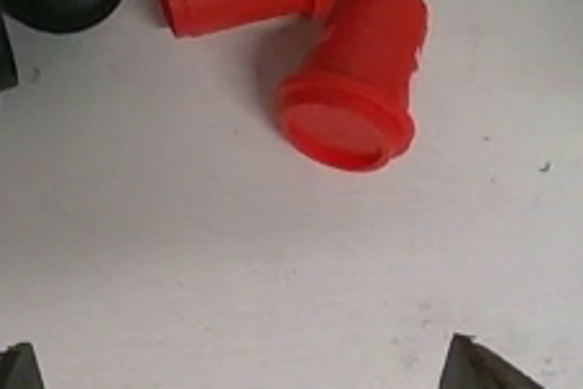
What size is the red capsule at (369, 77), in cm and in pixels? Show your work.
Real span: about 4.8 cm
Endpoints: (316, 159), (420, 1)
Span in the image = sqrt((420 - 316)^2 + (159 - 1)^2) = 189 px
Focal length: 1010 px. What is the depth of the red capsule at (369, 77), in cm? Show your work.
Distance from the camera = focal length * real span / span in the image = 1010 * 4.8 / 189 = 25.7 cm
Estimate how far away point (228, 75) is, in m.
0.271
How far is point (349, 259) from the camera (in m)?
0.274
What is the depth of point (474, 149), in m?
0.284
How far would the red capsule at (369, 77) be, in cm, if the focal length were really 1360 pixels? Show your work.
Distance from the camera = focal length * real span / span in the image = 1360 * 4.8 / 189 = 34.5 cm
